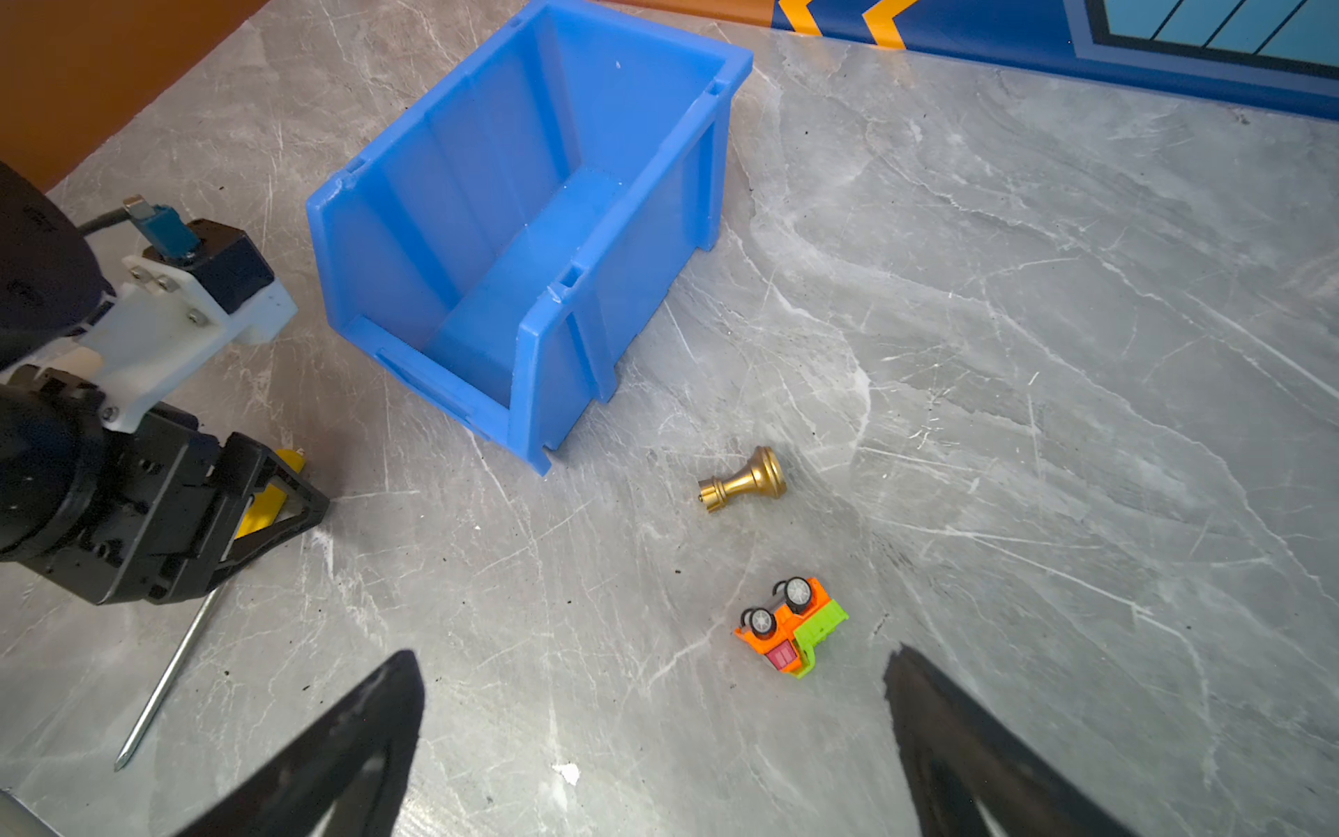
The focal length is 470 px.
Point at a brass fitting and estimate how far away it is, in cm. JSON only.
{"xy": [760, 478], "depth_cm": 25.7}
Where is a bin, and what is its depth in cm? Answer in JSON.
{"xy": [509, 231], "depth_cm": 36.0}
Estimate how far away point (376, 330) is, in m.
0.273
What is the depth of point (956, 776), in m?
0.076
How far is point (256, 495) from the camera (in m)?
0.251
